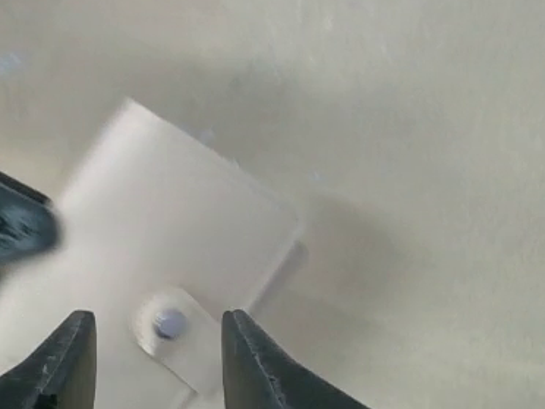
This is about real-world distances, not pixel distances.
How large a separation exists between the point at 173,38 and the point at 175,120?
4.2 centimetres

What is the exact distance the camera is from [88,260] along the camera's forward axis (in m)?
0.186

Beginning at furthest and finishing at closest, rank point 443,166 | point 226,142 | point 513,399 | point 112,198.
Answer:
point 226,142 → point 443,166 → point 513,399 → point 112,198

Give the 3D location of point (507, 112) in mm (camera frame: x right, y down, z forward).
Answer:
(90, -35, 270)

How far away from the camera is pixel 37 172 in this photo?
1.100 feet

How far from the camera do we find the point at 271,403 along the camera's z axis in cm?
8.9

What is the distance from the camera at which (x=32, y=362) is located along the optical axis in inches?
4.02

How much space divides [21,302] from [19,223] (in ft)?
0.085

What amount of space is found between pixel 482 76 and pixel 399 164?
46 mm

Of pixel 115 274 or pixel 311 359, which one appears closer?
pixel 115 274

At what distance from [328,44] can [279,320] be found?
0.406 ft

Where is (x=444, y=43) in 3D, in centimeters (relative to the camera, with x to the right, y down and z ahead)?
(6.8, -6.5, 28.1)

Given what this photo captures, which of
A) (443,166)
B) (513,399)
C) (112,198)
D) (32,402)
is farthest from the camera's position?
(443,166)

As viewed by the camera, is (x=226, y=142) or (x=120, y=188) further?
(x=226, y=142)

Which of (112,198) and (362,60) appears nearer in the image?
(112,198)

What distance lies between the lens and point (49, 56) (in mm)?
343

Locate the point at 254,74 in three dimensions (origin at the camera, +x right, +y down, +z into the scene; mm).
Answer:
(-10, -60, 305)

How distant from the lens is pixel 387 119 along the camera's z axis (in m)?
0.284

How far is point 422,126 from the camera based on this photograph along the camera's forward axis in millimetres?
279

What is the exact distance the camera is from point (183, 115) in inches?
12.32

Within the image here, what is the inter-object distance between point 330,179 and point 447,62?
0.066 metres

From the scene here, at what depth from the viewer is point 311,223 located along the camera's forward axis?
11.28 inches

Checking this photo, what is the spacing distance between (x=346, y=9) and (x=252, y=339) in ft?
0.691
